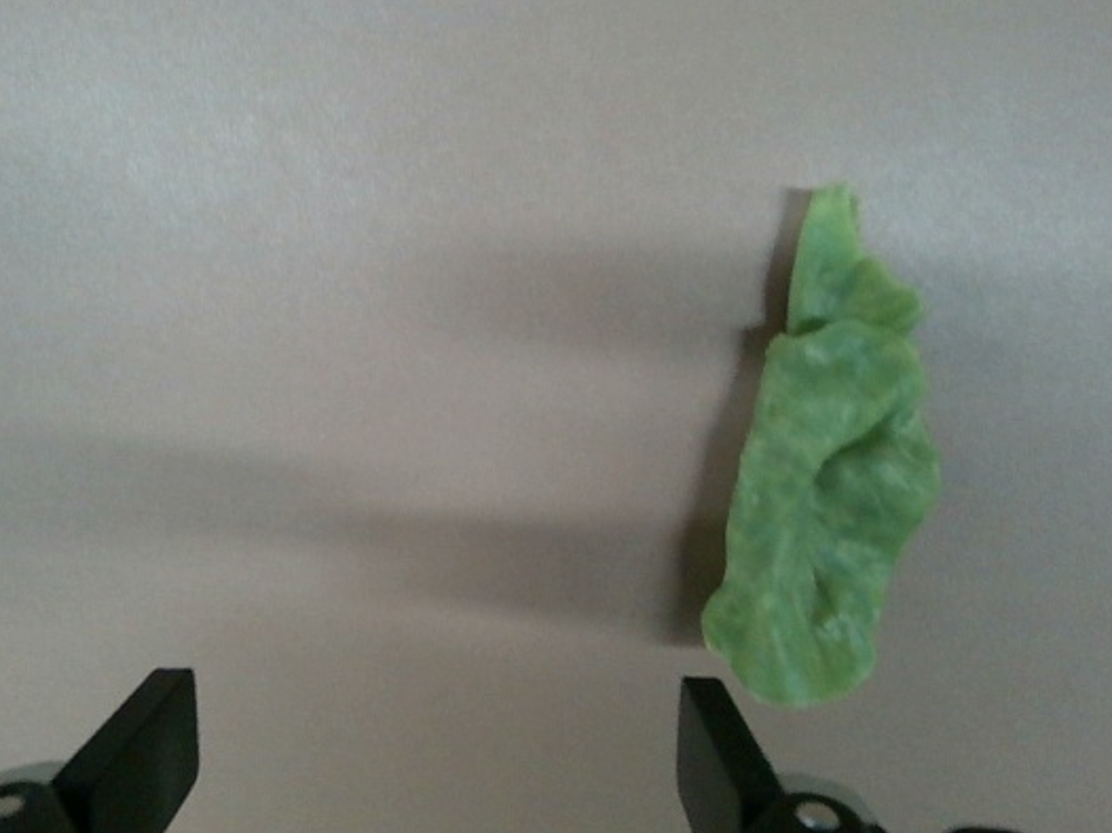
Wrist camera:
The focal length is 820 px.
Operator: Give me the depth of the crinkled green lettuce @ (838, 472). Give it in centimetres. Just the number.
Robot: 25.1
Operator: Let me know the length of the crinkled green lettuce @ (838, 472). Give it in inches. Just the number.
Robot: 5.1
